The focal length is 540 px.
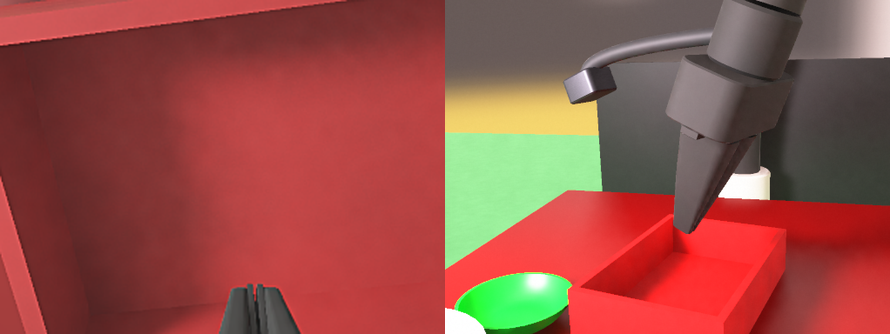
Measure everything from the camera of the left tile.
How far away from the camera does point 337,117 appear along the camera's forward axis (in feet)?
0.663

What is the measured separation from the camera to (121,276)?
0.749 feet

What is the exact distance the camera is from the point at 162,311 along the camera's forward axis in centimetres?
23.2

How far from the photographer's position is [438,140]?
0.206 meters

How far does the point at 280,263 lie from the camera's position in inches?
8.91

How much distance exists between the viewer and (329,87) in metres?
0.197
